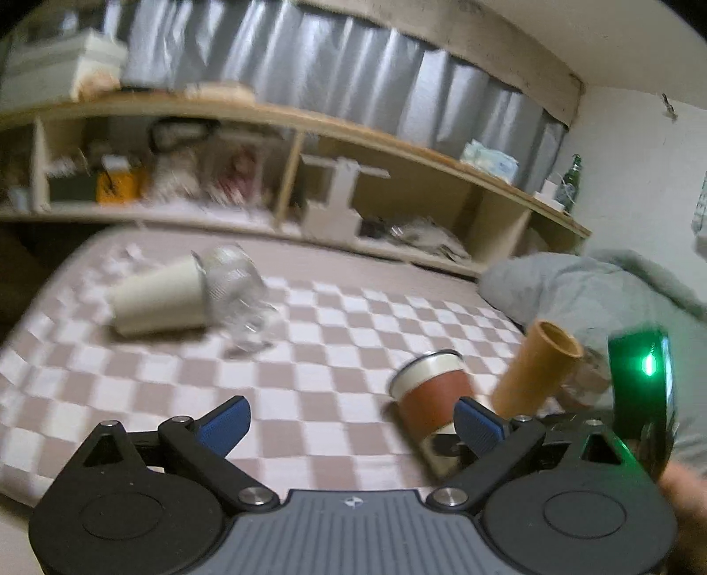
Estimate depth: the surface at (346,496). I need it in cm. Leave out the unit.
6.2
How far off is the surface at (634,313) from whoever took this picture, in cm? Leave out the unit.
55.3
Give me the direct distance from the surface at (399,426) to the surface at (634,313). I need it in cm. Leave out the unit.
65.6
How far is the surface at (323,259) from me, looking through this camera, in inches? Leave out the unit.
28.7
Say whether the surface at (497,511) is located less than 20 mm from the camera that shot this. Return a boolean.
false
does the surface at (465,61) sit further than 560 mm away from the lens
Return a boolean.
true
